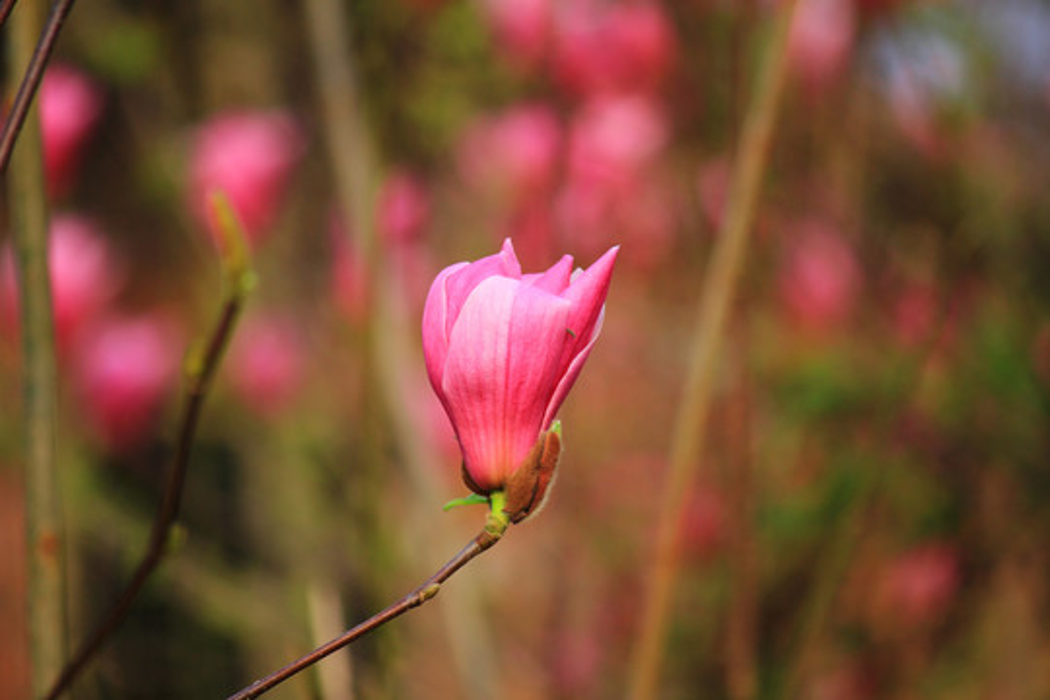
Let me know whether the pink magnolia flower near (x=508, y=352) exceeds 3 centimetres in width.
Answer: Yes.
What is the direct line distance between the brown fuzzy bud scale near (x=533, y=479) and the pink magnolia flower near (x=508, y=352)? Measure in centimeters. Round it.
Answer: The pink magnolia flower near (x=508, y=352) lies at a distance from the brown fuzzy bud scale near (x=533, y=479) of about 4 centimetres.
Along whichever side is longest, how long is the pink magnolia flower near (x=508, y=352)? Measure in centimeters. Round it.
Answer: The length of the pink magnolia flower near (x=508, y=352) is about 7 centimetres.
